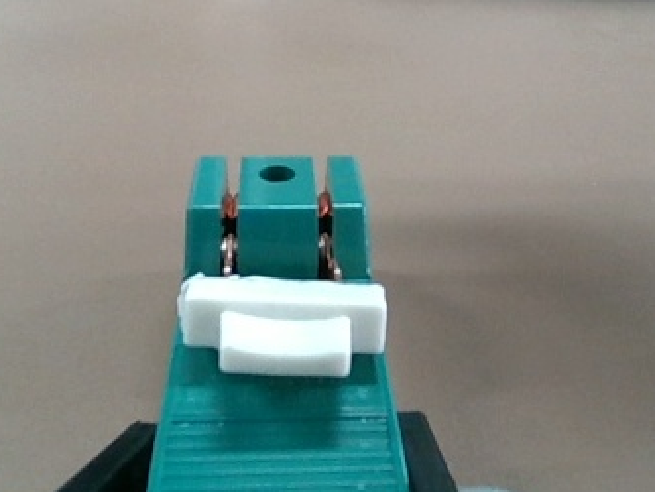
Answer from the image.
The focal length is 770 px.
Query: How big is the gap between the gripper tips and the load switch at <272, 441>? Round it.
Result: 4 cm
